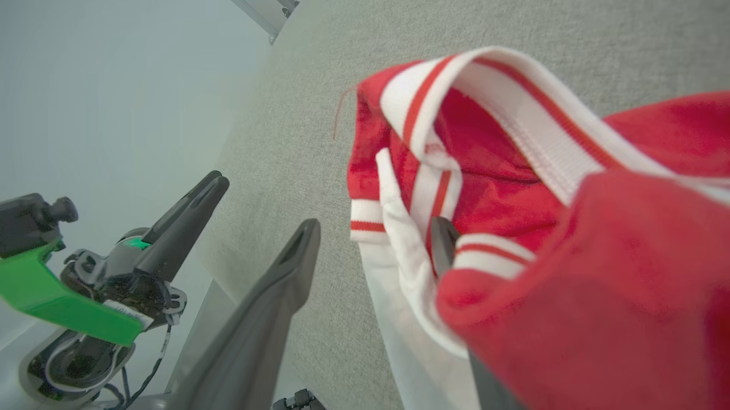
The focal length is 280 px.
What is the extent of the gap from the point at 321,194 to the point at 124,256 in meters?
0.150

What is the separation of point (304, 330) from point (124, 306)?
0.120 m

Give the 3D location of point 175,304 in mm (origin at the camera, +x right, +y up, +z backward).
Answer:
(-140, -76, -207)

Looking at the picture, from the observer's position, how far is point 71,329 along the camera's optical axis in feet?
0.520

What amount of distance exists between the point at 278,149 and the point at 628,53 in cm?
27.4

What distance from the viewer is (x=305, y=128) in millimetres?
274

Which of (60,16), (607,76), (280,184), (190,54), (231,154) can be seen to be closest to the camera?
(607,76)

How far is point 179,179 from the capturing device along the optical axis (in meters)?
0.798

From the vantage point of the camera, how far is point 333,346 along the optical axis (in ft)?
0.571

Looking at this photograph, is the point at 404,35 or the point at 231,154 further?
the point at 231,154

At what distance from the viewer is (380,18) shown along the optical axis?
0.270m

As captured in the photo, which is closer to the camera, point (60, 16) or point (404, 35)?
point (404, 35)

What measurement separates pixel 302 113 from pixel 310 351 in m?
0.222

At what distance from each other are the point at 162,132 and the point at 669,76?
0.942m

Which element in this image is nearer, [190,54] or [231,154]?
[231,154]

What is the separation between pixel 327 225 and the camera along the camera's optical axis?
0.674ft

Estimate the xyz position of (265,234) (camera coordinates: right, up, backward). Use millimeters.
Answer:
(-89, -28, -258)

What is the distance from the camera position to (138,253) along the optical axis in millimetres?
203

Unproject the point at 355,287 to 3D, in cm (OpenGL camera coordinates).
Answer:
(-0.4, -5.2, -17.4)

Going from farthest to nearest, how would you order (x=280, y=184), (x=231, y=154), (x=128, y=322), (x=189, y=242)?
(x=231, y=154) > (x=280, y=184) > (x=189, y=242) > (x=128, y=322)

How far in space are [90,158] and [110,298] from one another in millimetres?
621

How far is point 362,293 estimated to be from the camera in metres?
0.168

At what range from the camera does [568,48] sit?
0.138 meters
